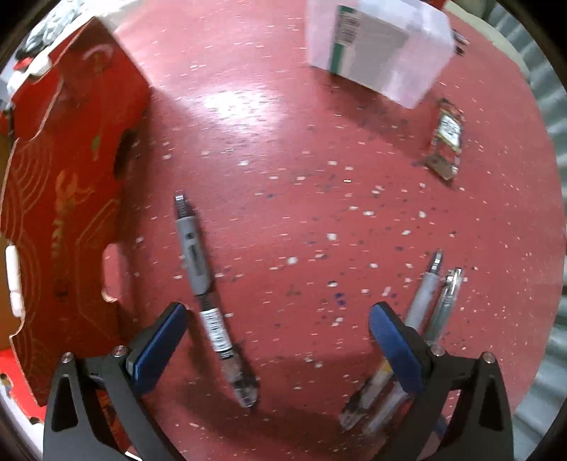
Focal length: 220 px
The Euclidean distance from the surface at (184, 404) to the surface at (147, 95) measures 22.7 centimeters.
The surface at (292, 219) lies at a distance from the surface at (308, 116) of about 6.2 centimeters.
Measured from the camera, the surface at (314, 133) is 11.0 centimeters away.
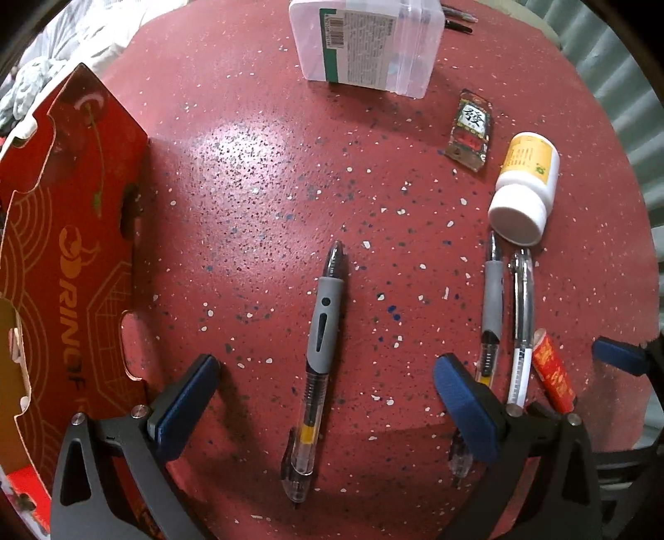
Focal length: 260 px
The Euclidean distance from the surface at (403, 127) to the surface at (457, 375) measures 12.5 centimeters.
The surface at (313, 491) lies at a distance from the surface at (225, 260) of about 12.7 centimeters.
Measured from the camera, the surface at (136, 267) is 11.4 centimeters away.
